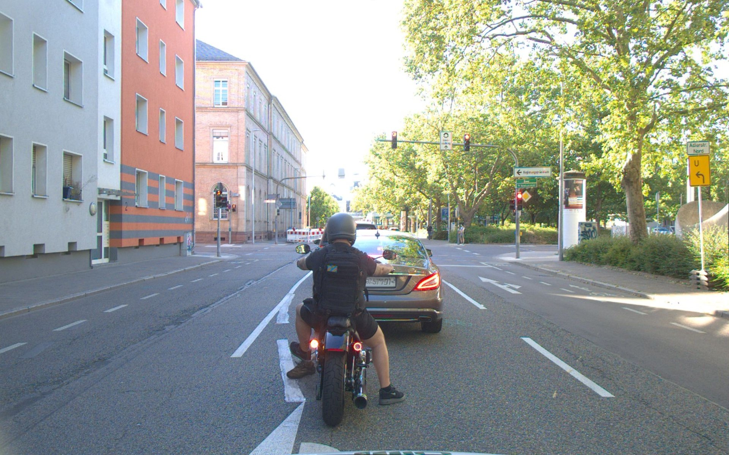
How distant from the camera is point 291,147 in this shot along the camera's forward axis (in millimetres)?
79637

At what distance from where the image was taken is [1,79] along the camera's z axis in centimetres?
1435

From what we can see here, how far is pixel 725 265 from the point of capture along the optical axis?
14685 mm

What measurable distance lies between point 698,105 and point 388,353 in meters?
22.6

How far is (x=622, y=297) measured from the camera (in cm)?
1411

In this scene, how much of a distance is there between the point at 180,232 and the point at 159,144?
15.3 ft

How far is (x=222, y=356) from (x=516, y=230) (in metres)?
45.5

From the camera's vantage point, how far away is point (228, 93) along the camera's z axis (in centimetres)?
4824

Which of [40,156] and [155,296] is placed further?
[40,156]

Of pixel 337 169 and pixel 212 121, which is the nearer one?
pixel 212 121

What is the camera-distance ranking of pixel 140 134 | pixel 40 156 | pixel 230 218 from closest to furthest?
pixel 40 156
pixel 140 134
pixel 230 218

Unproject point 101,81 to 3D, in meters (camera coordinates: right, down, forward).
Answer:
(-8.83, -4.45, 20.15)

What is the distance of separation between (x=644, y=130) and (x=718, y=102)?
391 centimetres

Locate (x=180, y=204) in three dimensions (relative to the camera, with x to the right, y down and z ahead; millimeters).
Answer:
(-9137, -885, 29465)

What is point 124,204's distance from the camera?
21970mm

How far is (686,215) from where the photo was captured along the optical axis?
1844cm

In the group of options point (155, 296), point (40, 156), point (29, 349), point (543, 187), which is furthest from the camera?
point (543, 187)

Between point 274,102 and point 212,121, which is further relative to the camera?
point 274,102

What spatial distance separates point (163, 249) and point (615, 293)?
19223 millimetres

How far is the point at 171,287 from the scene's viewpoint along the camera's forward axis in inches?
610

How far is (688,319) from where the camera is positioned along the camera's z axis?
423 inches

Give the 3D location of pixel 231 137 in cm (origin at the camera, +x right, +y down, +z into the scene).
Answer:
(-1093, -647, 4816)

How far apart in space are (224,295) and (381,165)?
63094 mm
